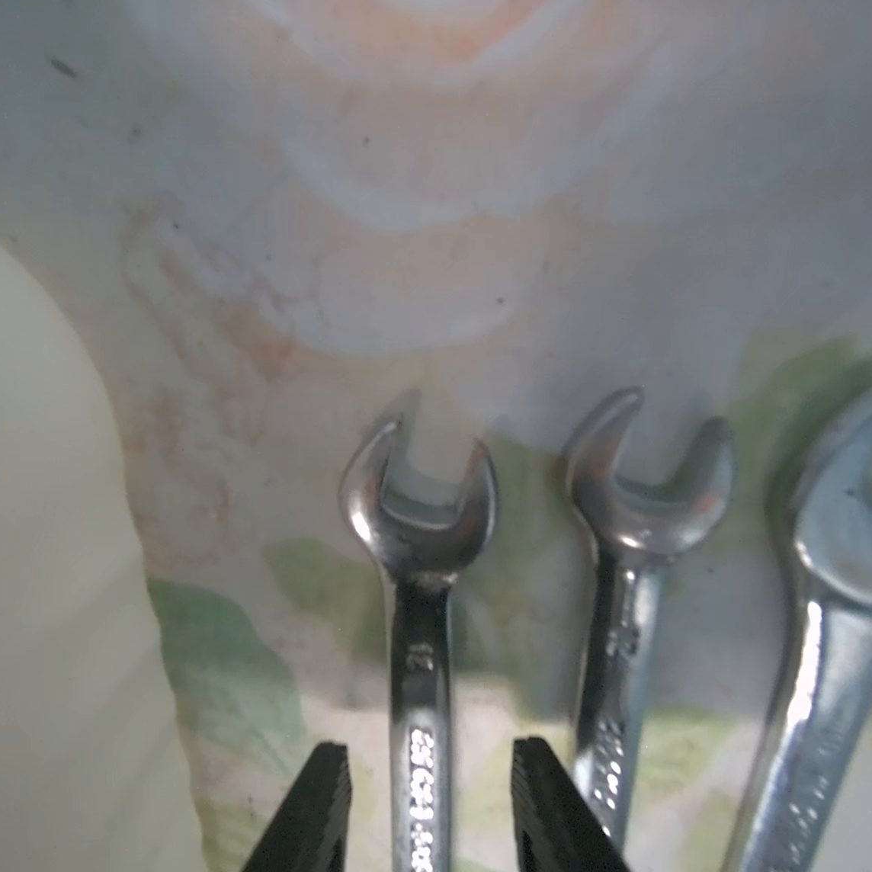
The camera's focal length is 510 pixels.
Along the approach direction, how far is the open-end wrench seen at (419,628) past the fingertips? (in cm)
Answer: 1.2 cm
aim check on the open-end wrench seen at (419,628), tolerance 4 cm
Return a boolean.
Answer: true
